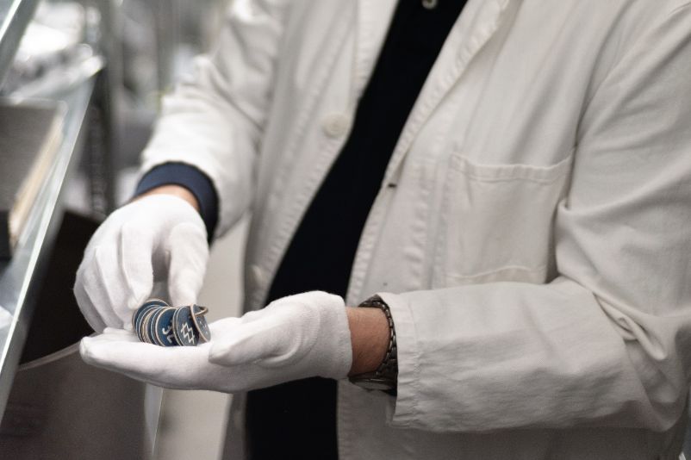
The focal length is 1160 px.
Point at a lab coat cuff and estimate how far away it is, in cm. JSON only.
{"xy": [405, 362], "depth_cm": 92.8}
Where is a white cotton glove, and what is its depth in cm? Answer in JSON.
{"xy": [239, 349], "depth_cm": 83.5}
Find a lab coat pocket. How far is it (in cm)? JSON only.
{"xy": [498, 220], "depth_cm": 102.1}
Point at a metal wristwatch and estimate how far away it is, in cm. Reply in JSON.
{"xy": [389, 359], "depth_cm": 93.6}
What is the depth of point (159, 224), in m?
0.99
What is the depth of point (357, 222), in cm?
108.0
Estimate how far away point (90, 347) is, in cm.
83.5
